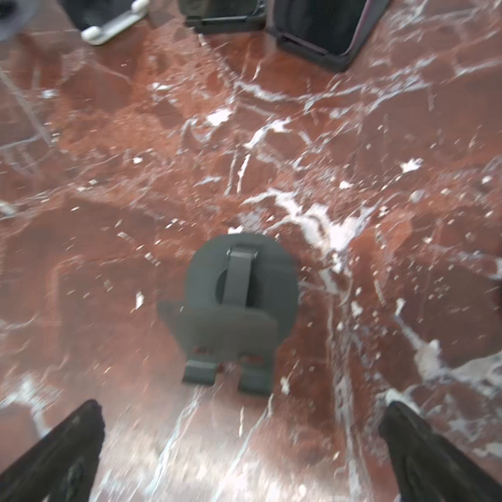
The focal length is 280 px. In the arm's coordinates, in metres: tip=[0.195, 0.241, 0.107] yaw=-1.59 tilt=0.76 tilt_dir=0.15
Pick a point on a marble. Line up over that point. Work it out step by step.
Marble: at (22, 218)
Going straight down, the gripper lands at: (258, 380)
Error right in the image ≈ -0.200 m
Error up in the image ≈ 0.118 m
Image right, in the arm's axes = (cos(yaw), sin(yaw)) = (cos(-1.59), sin(-1.59)) = (-0.019, -1.000)
Image up, in the arm's axes = (-sin(yaw), cos(yaw)) = (1.000, -0.019)
Move = error right * image right + error up * image up = -0.200 * (-0.019, -1.000) + 0.118 * (1.000, -0.019) = (0.122, 0.198) m
Goal = tip + move = (0.195, 0.241) + (0.122, 0.198) = (0.317, 0.439) m
Distance to move = sqrt(0.122^2 + 0.198^2) = 0.233 m
Lined up already (within 0.02 m)? 0.233 >= 0.02, so no
